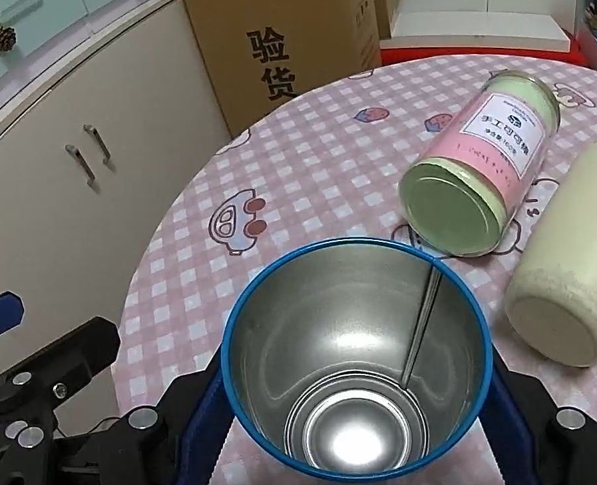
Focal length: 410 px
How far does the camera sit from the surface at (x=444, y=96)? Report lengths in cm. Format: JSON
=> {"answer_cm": 36.8}
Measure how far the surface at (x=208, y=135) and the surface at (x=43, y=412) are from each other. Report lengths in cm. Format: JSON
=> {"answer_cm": 117.9}
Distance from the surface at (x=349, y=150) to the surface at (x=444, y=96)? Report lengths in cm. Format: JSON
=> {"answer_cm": 12.3}
